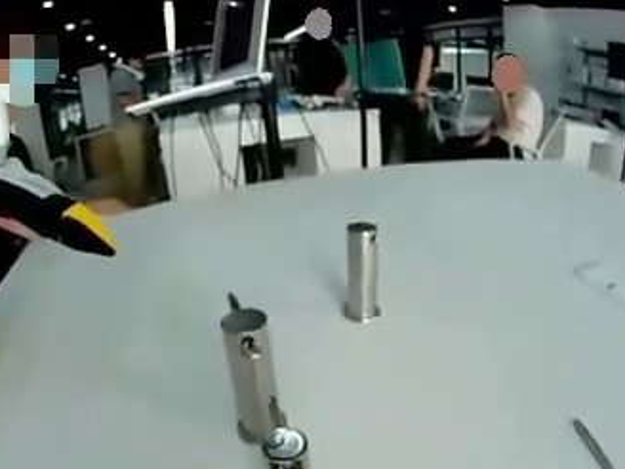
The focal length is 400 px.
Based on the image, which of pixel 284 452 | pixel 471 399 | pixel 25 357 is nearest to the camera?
pixel 284 452

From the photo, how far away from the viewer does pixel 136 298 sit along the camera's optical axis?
31.5cm

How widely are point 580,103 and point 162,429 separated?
5.762 m

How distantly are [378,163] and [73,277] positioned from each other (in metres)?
1.996

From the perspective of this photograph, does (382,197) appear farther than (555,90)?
No

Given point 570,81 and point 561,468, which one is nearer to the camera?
point 561,468

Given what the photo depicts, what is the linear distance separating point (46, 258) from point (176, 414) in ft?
1.216

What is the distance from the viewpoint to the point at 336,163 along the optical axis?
216.1cm

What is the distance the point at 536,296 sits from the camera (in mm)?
288

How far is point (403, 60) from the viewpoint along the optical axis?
5.587 ft

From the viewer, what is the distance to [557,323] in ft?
0.827

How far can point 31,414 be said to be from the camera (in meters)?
0.184

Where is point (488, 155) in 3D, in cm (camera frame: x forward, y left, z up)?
(263.6, -122.9, 60.4)

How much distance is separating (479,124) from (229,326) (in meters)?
3.398

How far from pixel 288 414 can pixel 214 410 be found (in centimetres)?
4.0

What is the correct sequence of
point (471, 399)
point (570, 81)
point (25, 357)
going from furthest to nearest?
1. point (570, 81)
2. point (25, 357)
3. point (471, 399)

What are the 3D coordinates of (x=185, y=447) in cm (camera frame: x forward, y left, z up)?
(16.8, 6.1, -10.1)

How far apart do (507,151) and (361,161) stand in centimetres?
117.6

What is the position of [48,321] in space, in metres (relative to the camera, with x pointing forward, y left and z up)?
(0.288, 0.226, -0.064)

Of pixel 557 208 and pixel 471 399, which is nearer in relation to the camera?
pixel 471 399

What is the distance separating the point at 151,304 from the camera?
0.303 meters

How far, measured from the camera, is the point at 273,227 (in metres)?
0.445

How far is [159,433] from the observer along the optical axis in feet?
0.577
